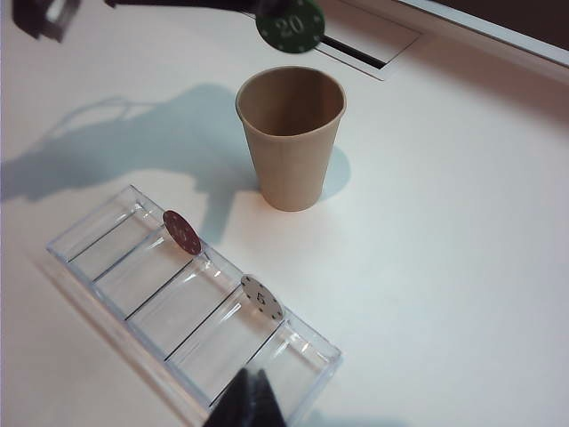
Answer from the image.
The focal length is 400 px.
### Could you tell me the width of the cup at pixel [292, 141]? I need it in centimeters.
6.6 cm.

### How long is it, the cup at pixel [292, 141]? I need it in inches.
4.2 in.

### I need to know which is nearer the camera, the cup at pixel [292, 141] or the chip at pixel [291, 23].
The chip.

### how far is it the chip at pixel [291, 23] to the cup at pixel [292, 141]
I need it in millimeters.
69 mm.

